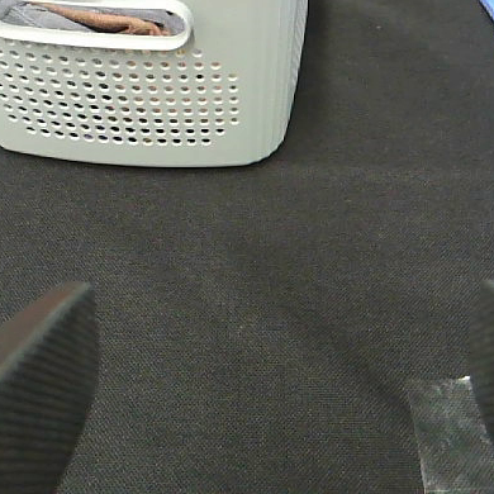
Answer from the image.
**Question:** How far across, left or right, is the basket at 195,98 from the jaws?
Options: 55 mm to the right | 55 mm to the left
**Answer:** 55 mm to the left

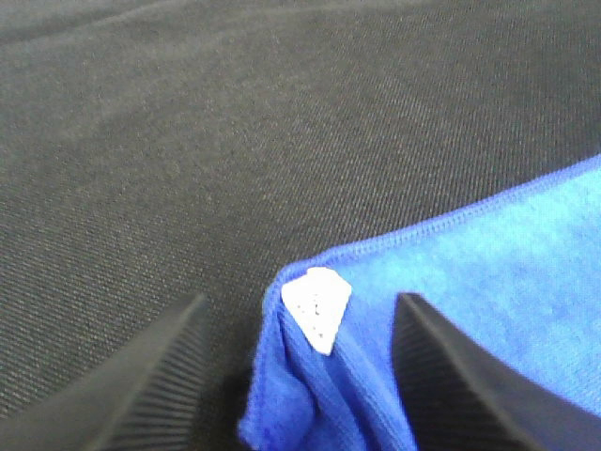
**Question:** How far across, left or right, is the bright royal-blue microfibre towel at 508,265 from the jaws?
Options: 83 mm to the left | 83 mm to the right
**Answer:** 83 mm to the right

